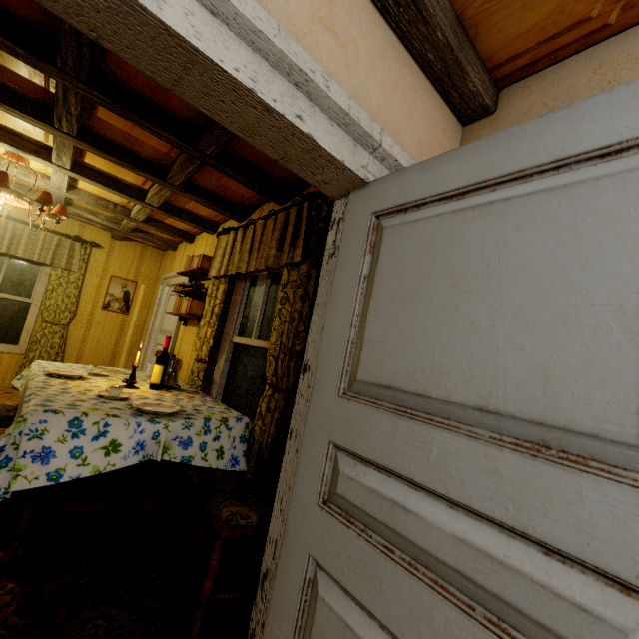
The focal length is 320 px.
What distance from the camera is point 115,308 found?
5766 mm

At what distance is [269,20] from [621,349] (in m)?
1.18

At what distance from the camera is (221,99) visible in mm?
983

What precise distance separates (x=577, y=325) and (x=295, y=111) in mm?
987

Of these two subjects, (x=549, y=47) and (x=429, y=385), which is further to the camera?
(x=549, y=47)

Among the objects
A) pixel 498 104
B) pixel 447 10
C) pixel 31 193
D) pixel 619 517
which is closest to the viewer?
pixel 619 517

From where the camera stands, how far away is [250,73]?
920 millimetres

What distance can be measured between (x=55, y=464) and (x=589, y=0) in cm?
305

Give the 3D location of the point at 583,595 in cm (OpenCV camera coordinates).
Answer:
(48, 50, 58)

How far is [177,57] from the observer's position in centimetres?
86

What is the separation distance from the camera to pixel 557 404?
66 centimetres

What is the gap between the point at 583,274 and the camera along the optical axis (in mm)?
681

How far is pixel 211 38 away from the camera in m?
0.85

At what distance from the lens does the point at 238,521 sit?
4.96 feet

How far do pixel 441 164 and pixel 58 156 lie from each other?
3678 mm

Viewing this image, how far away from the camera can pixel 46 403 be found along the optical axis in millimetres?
1758

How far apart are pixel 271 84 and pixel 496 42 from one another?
45.7 inches

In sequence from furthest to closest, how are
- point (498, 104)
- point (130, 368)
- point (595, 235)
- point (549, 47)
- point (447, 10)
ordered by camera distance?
point (130, 368), point (498, 104), point (549, 47), point (447, 10), point (595, 235)

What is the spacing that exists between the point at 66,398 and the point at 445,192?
232cm

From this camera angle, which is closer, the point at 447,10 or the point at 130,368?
the point at 447,10

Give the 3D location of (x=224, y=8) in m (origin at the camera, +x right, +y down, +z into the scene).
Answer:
(-0.25, -0.81, 0.83)

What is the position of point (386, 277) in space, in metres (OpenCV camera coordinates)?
(0.23, -0.14, 1.08)
